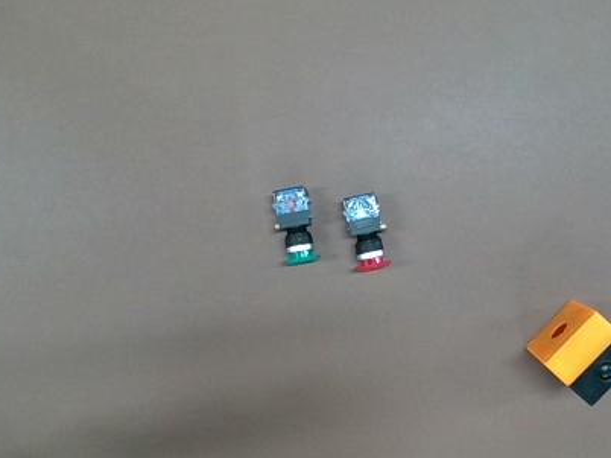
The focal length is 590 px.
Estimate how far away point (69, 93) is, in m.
0.624
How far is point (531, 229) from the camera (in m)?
0.625
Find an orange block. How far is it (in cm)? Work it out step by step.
Pixel: (576, 337)
Endpoints: (547, 368), (598, 313)
Size in the image = √((598 - 547)² + (368 - 313)²) = 75 px
Actual size ≈ 7.1 cm
Depth = focal length × actual size / size in the image = 590 × 7.1 / 75 = 55.9 cm
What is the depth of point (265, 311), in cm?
65.2
